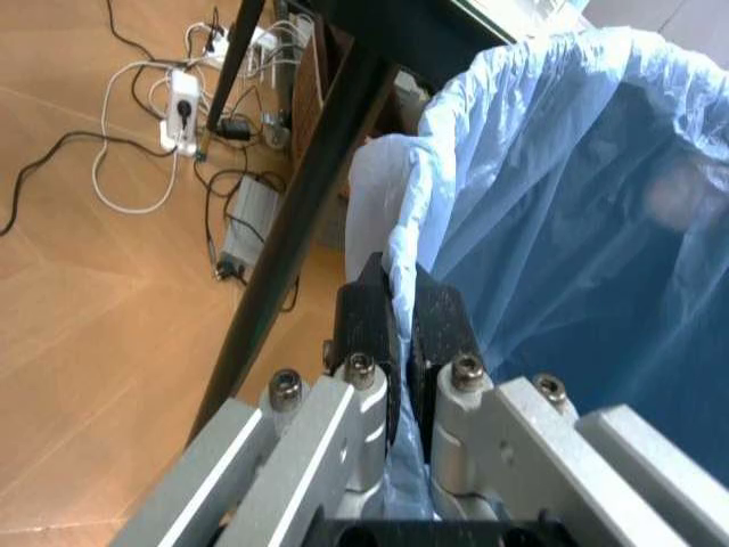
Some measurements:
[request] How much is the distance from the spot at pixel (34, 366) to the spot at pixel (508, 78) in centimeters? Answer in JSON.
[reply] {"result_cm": 85.7}
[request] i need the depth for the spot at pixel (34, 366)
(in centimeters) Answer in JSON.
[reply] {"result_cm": 67.1}
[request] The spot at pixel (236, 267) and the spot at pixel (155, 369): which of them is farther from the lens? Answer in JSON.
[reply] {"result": "spot at pixel (236, 267)"}
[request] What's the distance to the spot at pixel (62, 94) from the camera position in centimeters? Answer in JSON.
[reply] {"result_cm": 97.2}
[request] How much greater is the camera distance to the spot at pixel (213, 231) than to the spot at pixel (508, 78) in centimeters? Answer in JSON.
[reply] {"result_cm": 84.7}
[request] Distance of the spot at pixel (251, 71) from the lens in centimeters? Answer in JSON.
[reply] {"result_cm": 143.8}
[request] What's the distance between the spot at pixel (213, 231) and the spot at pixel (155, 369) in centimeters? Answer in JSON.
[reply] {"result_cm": 33.8}
